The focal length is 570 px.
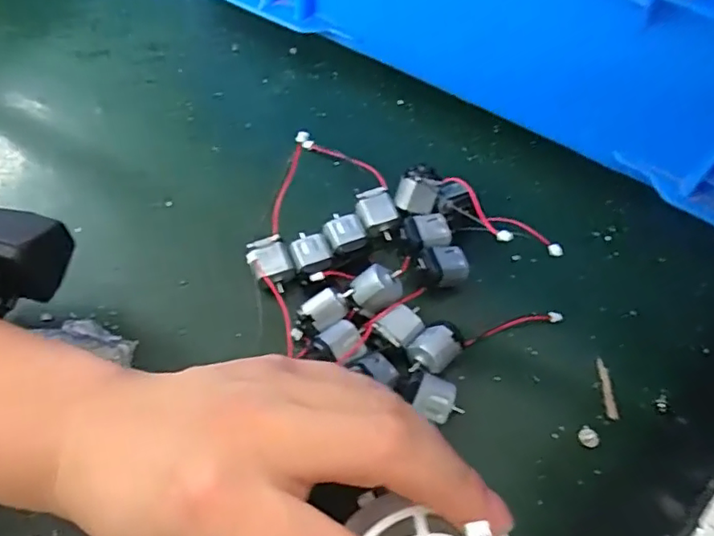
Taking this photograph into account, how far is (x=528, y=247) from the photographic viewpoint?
11.64 inches

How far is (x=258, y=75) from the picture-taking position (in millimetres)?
341

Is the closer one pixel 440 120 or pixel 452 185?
pixel 452 185

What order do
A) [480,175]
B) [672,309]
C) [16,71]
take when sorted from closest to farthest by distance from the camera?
[672,309] → [480,175] → [16,71]

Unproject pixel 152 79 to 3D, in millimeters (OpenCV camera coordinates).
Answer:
(-123, -113, 344)

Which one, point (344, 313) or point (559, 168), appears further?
point (559, 168)

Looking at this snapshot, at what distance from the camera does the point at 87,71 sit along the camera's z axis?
1.129 feet

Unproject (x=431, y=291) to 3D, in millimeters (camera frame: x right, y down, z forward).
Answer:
(37, 12, 286)

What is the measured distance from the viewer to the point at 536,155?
31.5cm

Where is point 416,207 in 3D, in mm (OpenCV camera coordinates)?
(30, -30, 288)

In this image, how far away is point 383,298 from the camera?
0.265 metres

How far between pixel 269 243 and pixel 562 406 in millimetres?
157

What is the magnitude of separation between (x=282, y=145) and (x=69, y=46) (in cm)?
15.3

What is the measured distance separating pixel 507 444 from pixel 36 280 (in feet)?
0.690

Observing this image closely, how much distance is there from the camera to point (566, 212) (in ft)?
1.000

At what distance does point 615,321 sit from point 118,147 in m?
0.283

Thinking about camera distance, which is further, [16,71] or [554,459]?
[16,71]

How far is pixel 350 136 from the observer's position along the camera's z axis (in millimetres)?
331

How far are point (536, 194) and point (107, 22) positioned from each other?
28.3 centimetres

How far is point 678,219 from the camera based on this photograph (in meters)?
0.299

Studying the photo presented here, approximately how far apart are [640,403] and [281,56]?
0.894ft

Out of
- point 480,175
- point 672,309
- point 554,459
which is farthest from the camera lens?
point 480,175

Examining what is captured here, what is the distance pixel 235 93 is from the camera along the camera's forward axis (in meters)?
0.338
